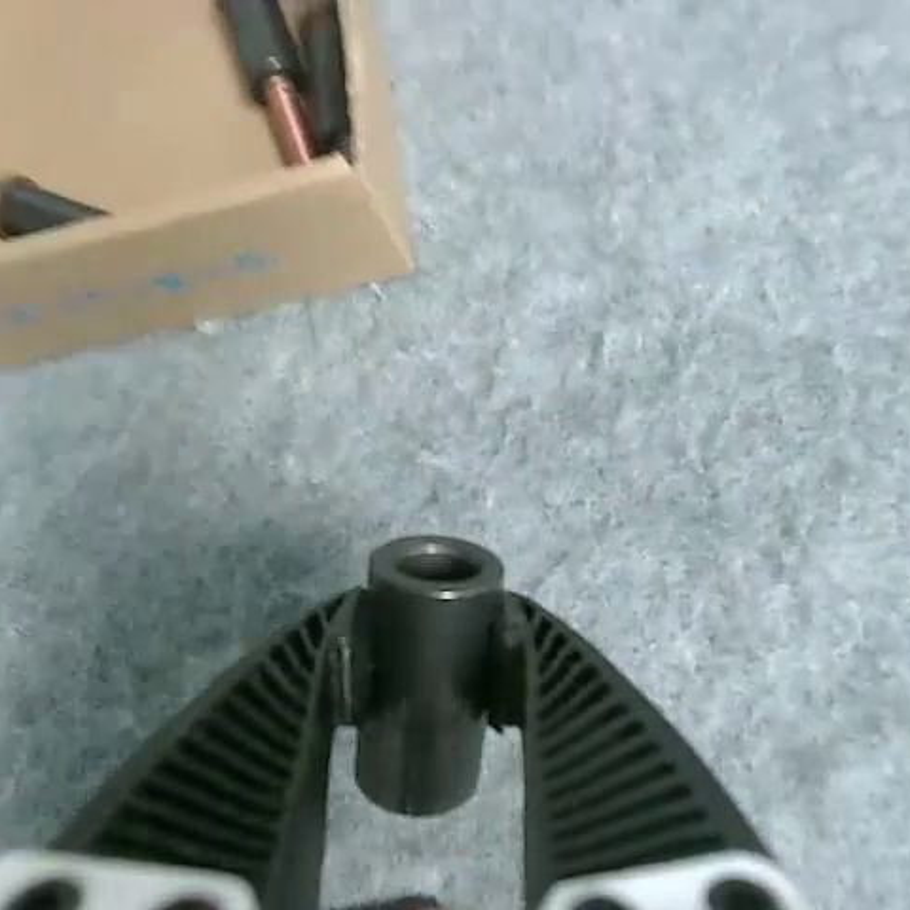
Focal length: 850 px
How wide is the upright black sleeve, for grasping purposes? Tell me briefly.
Somewhere near 0.9 inches.
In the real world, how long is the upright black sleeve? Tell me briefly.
My estimate is 1.7 inches.
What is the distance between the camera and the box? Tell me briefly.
Approximately 8.6 inches.
